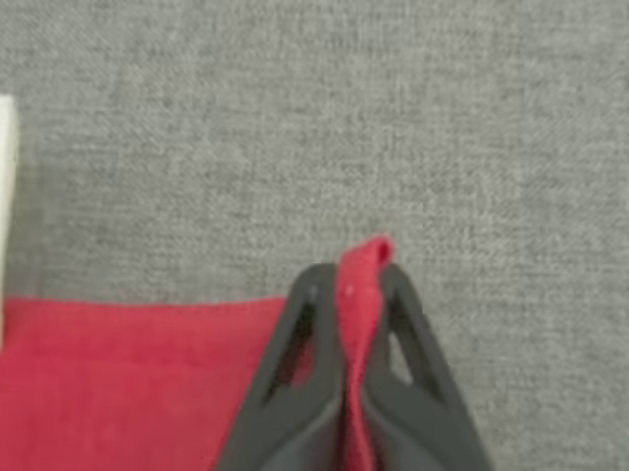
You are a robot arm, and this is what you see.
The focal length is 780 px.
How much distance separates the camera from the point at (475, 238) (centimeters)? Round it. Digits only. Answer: 12
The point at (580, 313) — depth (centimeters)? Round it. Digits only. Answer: 12
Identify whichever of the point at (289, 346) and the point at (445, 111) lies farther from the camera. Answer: point at (445, 111)
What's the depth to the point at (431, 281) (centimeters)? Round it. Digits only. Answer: 12
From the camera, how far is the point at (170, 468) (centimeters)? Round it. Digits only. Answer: 10
